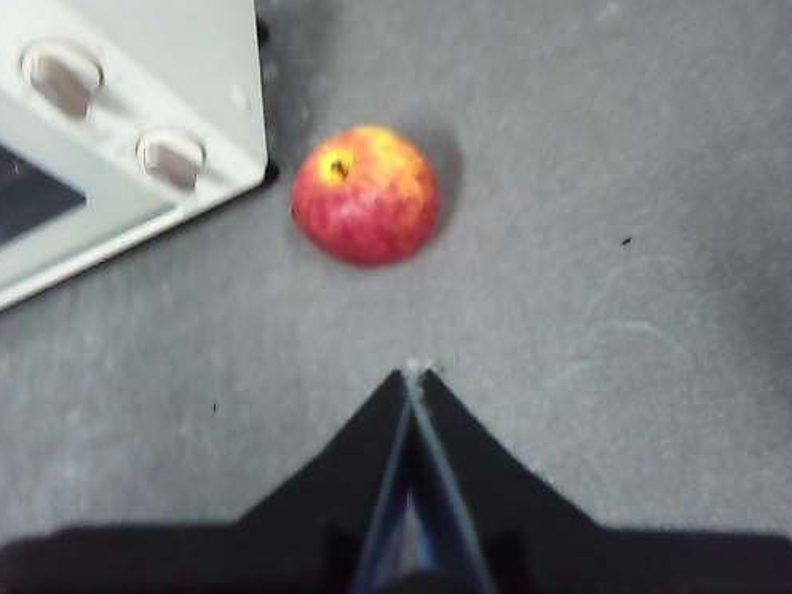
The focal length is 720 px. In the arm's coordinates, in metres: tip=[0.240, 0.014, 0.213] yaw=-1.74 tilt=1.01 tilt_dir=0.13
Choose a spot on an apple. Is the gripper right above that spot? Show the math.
Apple: pixel (364, 187)
Where the gripper would land: (622, 563)
Offset right in the image ~ -0.091 m
Offset up in the image ~ 0.172 m
Image right, in the arm's axes = (cos(yaw), sin(yaw)) = (cos(-1.74), sin(-1.74)) = (-0.168, -0.986)
Image up, in the arm's axes = (-sin(yaw), cos(yaw)) = (0.986, -0.168)
Move = offset right * image right + offset up * image up = -0.091 * (-0.168, -0.986) + 0.172 * (0.986, -0.168) = (0.185, 0.061) m
New position = tip + move = (0.240, 0.014) + (0.185, 0.061) = (0.425, 0.075) m
Distance to move = sqrt(0.185**2 + 0.061**2) = 0.195 m
Lined up (within 0.02 m)? 0.195 >= 0.02, so no
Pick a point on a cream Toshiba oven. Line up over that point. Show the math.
Cream Toshiba oven: pixel (77, 74)
Where the gripper would land: (622, 563)
Offset right in the image ~ -0.200 m
Offset up in the image ~ 0.207 m
Image right, in the arm's axes = (cos(yaw), sin(yaw)) = (cos(-1.74), sin(-1.74)) = (-0.168, -0.986)
Image up, in the arm's axes = (-sin(yaw), cos(yaw)) = (0.986, -0.168)
Move = offset right * image right + offset up * image up = -0.200 * (-0.168, -0.986) + 0.207 * (0.986, -0.168) = (0.238, 0.162) m
New position = tip + move = (0.240, 0.014) + (0.238, 0.162) = (0.478, 0.176) m
Distance to move = sqrt(0.238**2 + 0.162**2) = 0.288 m
Lined up before the move (within 0.02 m)? 0.288 >= 0.02, so no
